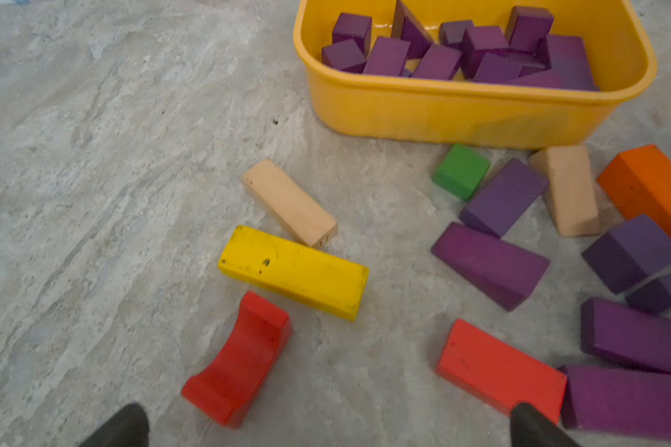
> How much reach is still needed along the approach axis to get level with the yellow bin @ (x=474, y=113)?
Approx. 19 cm.
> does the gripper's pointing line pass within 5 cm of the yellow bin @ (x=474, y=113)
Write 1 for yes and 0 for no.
0
